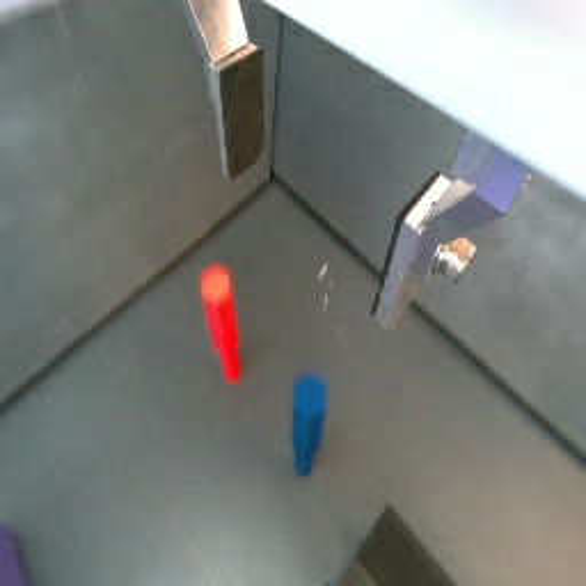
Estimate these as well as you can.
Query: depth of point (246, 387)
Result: 324 millimetres
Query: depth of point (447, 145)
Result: 316 millimetres
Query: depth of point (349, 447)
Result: 300 millimetres
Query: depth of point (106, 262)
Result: 349 millimetres
